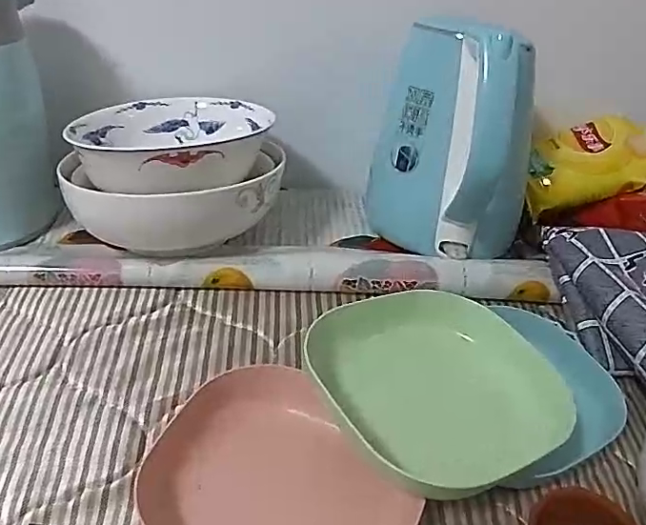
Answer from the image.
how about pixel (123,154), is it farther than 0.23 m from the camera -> yes
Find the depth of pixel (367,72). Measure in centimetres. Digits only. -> 57.4
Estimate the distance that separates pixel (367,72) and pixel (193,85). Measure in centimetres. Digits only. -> 17.2
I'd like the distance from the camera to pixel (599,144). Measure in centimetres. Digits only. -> 54.5
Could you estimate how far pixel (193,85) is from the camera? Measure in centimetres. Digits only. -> 56.2
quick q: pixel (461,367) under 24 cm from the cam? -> no
